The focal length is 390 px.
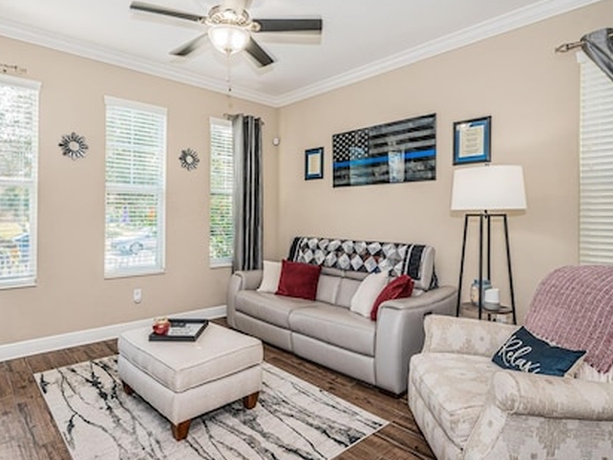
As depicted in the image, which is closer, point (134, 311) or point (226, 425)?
point (226, 425)

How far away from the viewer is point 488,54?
3.48m

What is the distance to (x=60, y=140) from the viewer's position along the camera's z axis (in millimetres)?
3451

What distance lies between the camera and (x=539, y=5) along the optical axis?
3174mm

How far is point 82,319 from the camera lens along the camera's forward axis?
3606 mm

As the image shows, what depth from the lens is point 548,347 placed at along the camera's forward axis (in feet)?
6.73

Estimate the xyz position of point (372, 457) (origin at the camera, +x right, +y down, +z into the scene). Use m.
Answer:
(0.35, 1.23, 2.12)

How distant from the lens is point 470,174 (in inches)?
113

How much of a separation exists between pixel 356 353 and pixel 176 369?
143 cm

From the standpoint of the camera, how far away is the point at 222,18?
2418mm

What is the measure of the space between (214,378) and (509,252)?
2.48 metres

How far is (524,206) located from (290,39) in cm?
236

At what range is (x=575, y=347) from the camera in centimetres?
201

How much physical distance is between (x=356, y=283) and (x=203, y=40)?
244 centimetres

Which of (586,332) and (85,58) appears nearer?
(586,332)

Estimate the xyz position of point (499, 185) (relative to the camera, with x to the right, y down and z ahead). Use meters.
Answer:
(1.26, -0.29, 2.76)

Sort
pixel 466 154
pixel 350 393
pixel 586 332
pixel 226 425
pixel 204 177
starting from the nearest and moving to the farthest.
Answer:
pixel 586 332 → pixel 226 425 → pixel 350 393 → pixel 466 154 → pixel 204 177

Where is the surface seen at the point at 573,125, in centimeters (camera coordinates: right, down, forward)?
(189, -73, 304)

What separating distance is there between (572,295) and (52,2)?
13.0 ft

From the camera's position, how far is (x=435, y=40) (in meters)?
3.73

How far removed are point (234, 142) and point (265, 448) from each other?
3.55m

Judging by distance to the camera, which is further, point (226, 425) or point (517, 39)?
point (517, 39)

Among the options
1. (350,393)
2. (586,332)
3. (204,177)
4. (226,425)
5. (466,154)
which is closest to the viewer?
(586,332)
